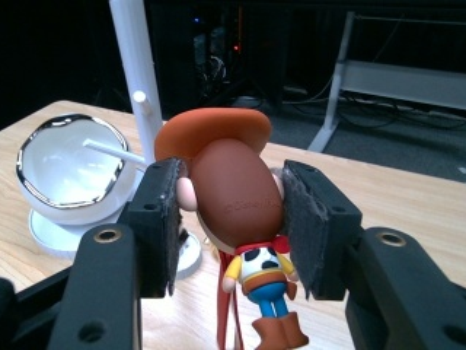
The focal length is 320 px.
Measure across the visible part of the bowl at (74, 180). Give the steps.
Actual size: about 12.4 cm
Opposite edges: (62, 117), (88, 221)
Size in the image = sqrt((88 - 62)^2 + (221 - 117)^2) = 107 px
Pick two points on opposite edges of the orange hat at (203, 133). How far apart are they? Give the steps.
Actual size: about 4.6 cm
Opposite edges: (156, 138), (270, 126)
Size in the image = sqrt((270 - 156)^2 + (138 - 126)^2) = 115 px
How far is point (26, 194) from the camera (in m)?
0.343
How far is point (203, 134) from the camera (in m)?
0.117
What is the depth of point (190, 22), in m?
1.492
